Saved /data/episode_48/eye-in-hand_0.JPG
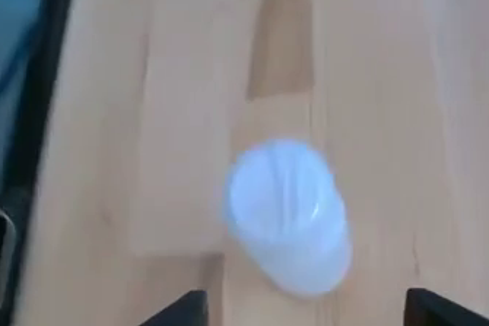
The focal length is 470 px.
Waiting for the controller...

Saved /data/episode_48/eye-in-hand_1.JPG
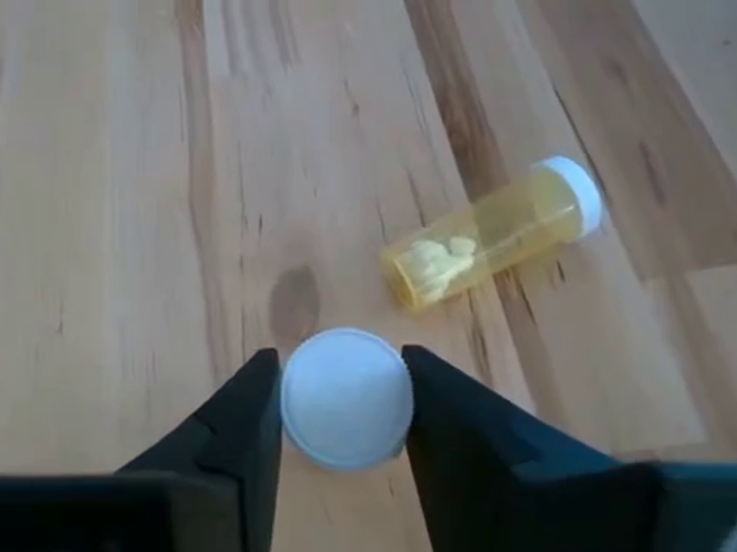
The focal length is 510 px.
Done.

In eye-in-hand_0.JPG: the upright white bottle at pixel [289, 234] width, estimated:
3.0 centimetres.
